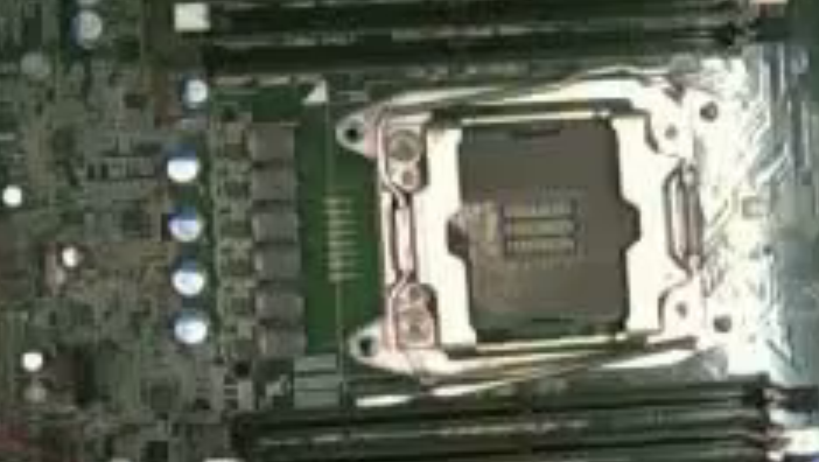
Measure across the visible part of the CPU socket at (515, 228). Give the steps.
True size ~ 8.3 cm
Edges: (384, 239), (698, 213)
Size in pixels = sqrt((698 - 384)**2 + (239 - 213)**2) = 315 px
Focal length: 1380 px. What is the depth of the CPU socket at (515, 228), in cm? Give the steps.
Distance from the camera = focal length * true size / size in pixels = 1380 * 8.3 / 315 = 36.4 cm
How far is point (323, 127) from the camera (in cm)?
36.1
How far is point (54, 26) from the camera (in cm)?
36.1
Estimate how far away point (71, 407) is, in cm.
35.7
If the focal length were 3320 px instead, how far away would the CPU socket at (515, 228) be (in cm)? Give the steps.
Distance from the camera = focal length * true size / size in pixels = 3320 * 8.3 / 315 = 87.5 cm
